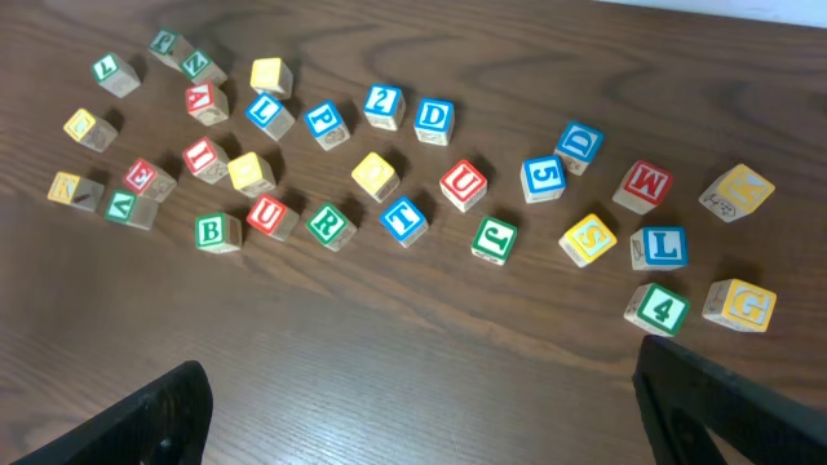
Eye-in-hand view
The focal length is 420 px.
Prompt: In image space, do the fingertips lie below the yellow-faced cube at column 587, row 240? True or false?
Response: True.

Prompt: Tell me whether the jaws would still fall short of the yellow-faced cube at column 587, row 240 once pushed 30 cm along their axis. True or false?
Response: False.

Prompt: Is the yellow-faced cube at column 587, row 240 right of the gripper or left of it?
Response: Right.

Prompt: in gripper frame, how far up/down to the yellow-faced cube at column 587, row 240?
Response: 7.4 cm down.

